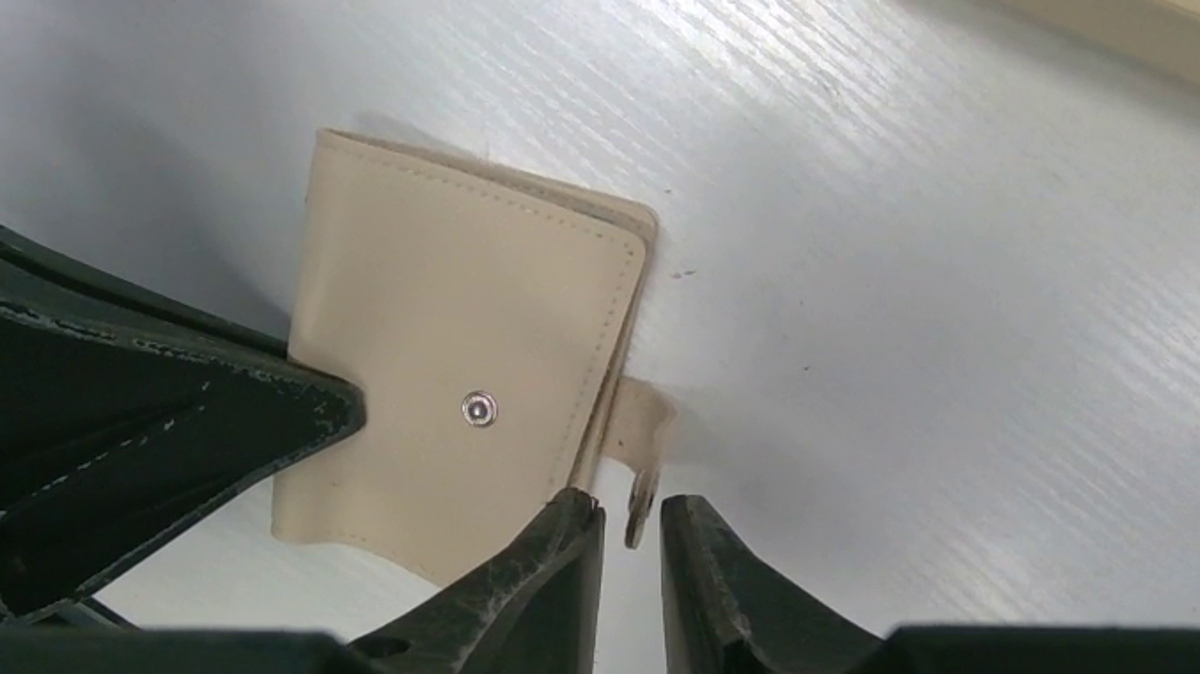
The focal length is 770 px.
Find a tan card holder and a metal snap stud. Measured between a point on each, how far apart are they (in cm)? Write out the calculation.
Tan card holder: pixel (472, 261), depth ≈ 18.0 cm
Metal snap stud: pixel (477, 403), depth ≈ 19.1 cm
Difference across the image ≈ 3.3 cm
Depth difference = 19.1 − 18.0 = 1.1 cm
Straight-line distance = √(difference across the image² + depth difference²) = √(3.3² + 1.1²) = 3.5 cm
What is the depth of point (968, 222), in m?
0.172
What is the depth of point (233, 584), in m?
0.233
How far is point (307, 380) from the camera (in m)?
0.179
